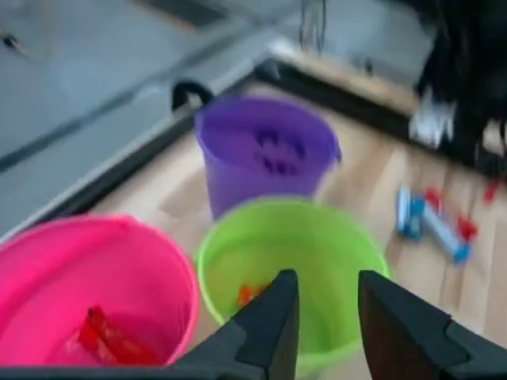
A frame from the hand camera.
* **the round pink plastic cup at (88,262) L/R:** left
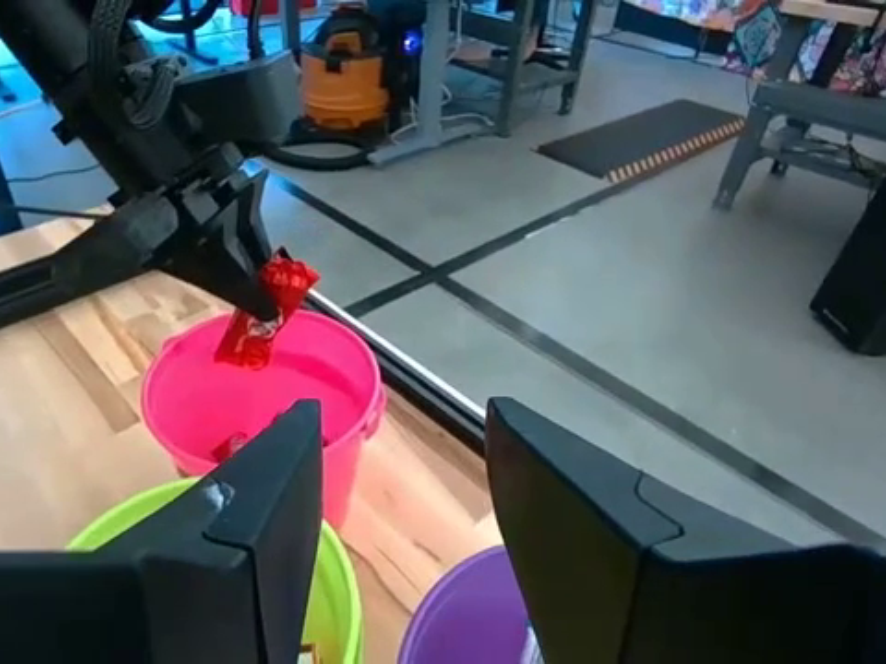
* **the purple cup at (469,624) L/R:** right
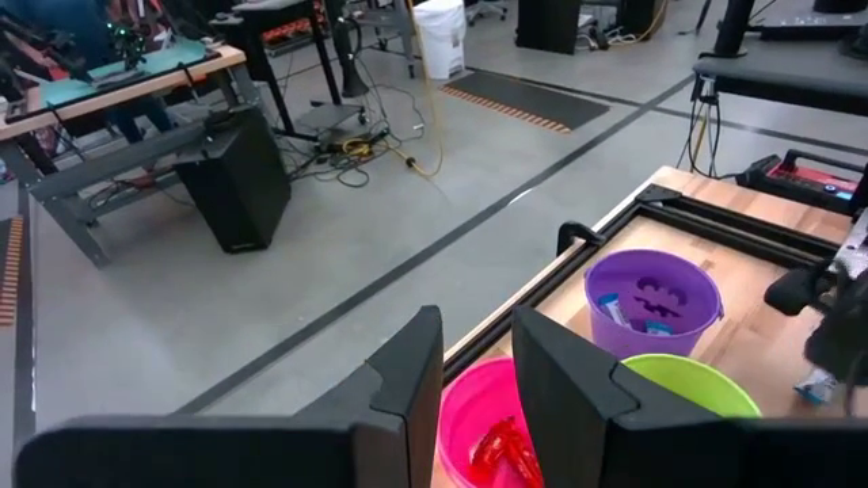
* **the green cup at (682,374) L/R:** right
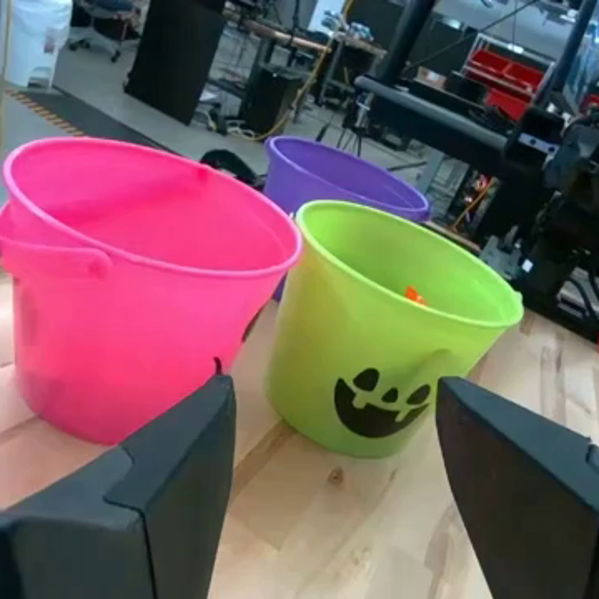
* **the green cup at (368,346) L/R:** right
